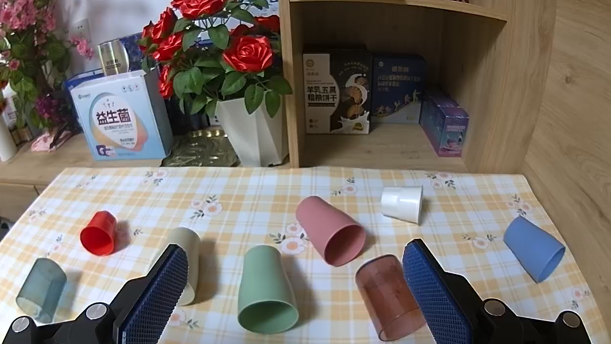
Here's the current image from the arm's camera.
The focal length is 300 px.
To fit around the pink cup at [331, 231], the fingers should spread 6.4 centimetres.
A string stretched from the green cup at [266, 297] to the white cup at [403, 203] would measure 27.2 centimetres.
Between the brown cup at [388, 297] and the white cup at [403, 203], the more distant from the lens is the white cup.
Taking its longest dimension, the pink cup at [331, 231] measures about 12.0 centimetres.
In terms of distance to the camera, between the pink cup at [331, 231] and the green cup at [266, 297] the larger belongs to the pink cup.
